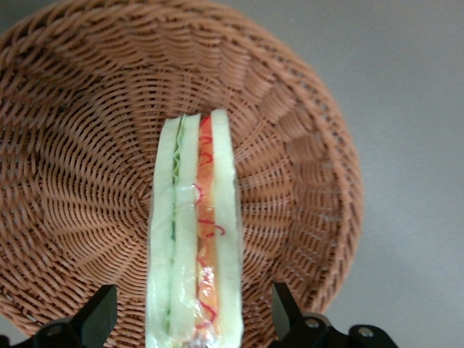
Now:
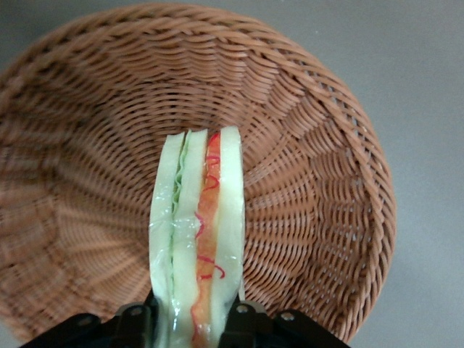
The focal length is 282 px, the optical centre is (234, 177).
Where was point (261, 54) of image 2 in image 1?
[233, 40]
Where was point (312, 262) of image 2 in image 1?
[288, 243]
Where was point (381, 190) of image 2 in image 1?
[350, 172]
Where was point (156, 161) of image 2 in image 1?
[138, 145]
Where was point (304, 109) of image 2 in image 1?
[277, 95]
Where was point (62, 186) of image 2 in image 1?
[46, 170]
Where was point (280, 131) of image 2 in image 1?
[257, 117]
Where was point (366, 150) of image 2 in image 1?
[334, 134]
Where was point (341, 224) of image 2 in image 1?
[314, 206]
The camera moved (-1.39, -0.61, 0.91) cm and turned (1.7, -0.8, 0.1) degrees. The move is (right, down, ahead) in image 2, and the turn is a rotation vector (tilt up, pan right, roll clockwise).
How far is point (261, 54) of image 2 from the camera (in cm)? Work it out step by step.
Match in image 1: (233, 40)
Lens distortion: small
Corrected for the turn = (233, 40) rotated by (-1.7, 0.8, -0.1) degrees = (237, 50)
Shift in x = 237 - 261 = -24 px
Pixels from centre = 237 - 234 = 3 px
Depth = (focal length * move right - pixels from centre * move ahead) / shift = (282 * (-1.39) - 3 * 0.91) / (-24) = (-391.98 - 2.73) / (-24) = -394.71 / (-24) = 16.4 cm
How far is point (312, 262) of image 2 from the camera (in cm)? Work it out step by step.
Match in image 1: (288, 243)
Lens distortion: small
Corrected for the turn = (288, 243) rotated by (-1.7, 0.8, -0.1) degrees = (293, 252)
Shift in x = 293 - 312 = -19 px
Pixels from centre = 293 - 234 = 59 px
Depth = (focal length * move right - pixels from centre * move ahead) / shift = (282 * (-1.39) - 59 * 0.91) / (-19) = (-391.98 - 53.69) / (-19) = -445.67 / (-19) = 23.5 cm
